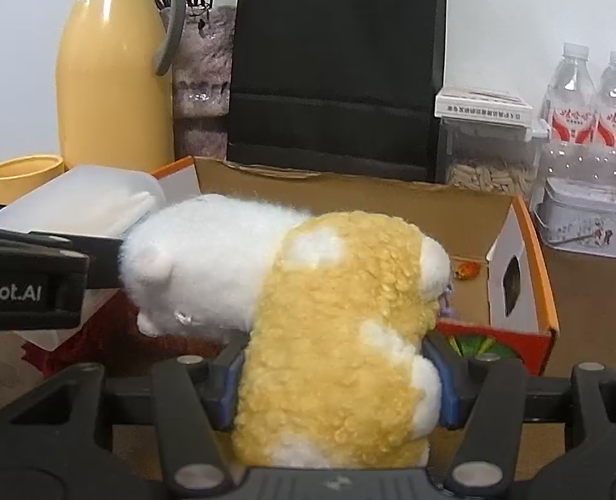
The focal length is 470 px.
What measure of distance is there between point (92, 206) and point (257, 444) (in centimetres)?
13.0

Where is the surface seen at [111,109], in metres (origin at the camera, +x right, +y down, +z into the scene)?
(-0.208, -0.143, 0.454)

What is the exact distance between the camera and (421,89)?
47.6 cm

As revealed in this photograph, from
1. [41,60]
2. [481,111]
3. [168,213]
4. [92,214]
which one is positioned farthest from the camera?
[41,60]

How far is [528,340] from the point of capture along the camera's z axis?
0.664 feet

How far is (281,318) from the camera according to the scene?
11.8 cm

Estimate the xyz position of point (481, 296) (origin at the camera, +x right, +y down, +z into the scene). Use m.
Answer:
(0.140, 0.039, 0.368)

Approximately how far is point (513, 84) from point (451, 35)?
10.2 cm

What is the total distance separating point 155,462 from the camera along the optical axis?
0.688 ft

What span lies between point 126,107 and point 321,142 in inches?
8.94

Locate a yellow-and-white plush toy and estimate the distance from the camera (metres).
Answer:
(336,325), 0.112 metres

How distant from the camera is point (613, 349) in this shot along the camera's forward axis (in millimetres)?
295

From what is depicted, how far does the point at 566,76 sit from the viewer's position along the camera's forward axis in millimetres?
486

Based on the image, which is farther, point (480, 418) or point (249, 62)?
point (249, 62)

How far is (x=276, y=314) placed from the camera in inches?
4.73

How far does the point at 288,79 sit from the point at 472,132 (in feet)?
0.733

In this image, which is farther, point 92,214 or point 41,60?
point 41,60

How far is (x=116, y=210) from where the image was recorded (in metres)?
0.188
